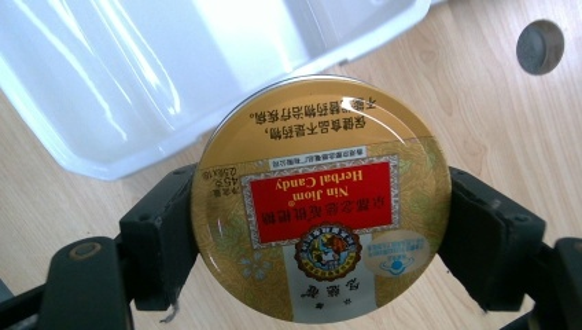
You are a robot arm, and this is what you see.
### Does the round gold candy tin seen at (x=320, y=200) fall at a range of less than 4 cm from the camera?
No.

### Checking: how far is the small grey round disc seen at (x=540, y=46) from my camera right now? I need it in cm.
27.6 cm.

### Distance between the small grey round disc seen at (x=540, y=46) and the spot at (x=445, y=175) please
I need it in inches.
11.8 in.

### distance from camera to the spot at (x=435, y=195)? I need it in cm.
7.8 cm.

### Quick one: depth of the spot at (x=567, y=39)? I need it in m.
0.280 m.

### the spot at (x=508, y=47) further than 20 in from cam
No.

